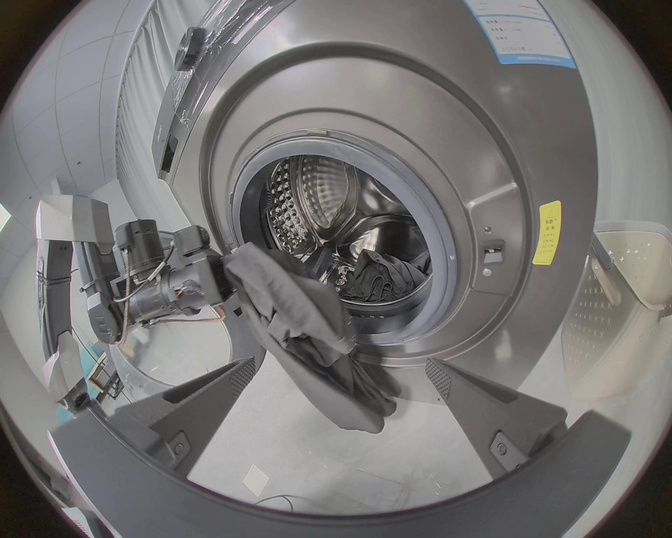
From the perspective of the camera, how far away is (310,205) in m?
0.53

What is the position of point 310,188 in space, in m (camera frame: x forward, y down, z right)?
(0.495, -0.232, -0.075)

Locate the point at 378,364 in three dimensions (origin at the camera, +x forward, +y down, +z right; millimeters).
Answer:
(328, 189, 84)

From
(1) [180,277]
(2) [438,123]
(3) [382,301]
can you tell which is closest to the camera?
(2) [438,123]

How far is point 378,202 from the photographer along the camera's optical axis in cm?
42.1

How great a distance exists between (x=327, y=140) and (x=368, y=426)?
470mm

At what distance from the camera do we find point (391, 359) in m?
0.31

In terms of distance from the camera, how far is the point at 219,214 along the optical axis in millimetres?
271

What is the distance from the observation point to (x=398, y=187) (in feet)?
0.43

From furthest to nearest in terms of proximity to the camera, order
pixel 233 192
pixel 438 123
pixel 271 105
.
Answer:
pixel 233 192, pixel 271 105, pixel 438 123

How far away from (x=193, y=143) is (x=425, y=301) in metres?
0.40

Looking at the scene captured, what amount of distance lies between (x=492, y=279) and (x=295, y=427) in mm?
670

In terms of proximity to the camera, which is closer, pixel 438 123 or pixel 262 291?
pixel 438 123

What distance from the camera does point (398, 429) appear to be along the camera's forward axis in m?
0.36

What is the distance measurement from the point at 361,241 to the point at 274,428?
70.0 cm

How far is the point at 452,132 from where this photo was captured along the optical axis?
90 millimetres

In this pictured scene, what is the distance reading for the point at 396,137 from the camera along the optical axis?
11.1 cm

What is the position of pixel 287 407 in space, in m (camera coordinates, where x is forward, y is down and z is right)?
(0.544, 0.497, -0.175)

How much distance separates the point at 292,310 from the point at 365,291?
10.05 inches

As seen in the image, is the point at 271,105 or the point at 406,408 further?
the point at 406,408

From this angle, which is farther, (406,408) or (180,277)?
(406,408)

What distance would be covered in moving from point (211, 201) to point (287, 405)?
674 mm

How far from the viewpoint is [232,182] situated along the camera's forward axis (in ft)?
0.69
